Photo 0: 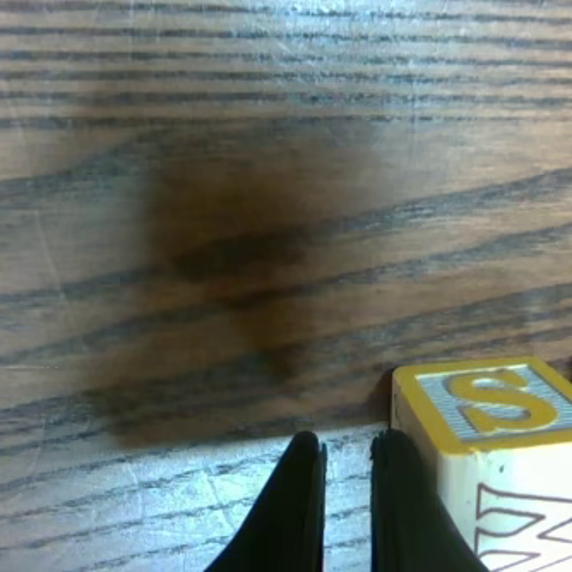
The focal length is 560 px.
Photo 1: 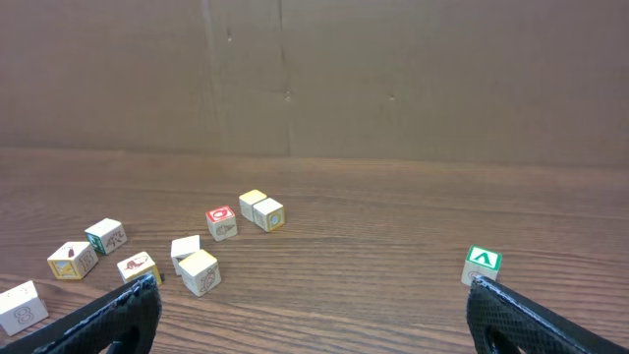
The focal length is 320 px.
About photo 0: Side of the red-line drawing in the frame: right.
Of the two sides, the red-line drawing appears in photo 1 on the left.
